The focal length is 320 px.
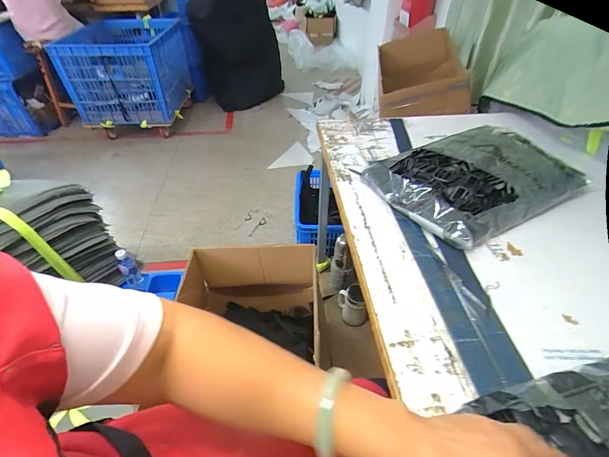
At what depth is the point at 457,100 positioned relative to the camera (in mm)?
1224

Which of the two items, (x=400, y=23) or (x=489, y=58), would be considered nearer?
(x=489, y=58)

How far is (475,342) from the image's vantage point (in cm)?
41.3

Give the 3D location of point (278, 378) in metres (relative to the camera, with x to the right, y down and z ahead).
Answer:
(-0.022, 0.128, 0.274)

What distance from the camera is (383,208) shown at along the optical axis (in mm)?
622

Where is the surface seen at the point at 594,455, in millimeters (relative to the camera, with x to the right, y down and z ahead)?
(285, 223, 316)

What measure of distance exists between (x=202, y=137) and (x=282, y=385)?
231.2 cm

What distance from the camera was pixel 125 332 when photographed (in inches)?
9.09

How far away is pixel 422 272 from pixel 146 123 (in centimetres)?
219.3

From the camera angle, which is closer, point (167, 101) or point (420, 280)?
point (420, 280)

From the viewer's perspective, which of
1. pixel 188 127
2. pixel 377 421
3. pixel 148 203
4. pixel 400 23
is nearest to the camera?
pixel 377 421

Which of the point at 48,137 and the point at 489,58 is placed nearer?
the point at 489,58

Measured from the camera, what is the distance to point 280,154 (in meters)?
2.168

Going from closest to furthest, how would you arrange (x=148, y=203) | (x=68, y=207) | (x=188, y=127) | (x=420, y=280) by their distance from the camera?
(x=420, y=280) < (x=68, y=207) < (x=148, y=203) < (x=188, y=127)

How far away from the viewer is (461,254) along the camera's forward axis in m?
0.520

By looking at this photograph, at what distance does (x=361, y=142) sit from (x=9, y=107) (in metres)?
2.479

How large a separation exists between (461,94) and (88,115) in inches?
85.98

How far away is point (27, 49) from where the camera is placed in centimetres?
206.5

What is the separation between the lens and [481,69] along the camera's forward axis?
4.668 ft

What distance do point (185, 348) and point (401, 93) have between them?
3.901ft

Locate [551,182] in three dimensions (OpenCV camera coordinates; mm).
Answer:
(467, -87, 609)

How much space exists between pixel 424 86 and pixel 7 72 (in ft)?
8.042

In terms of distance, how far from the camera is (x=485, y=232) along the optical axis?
0.533 metres
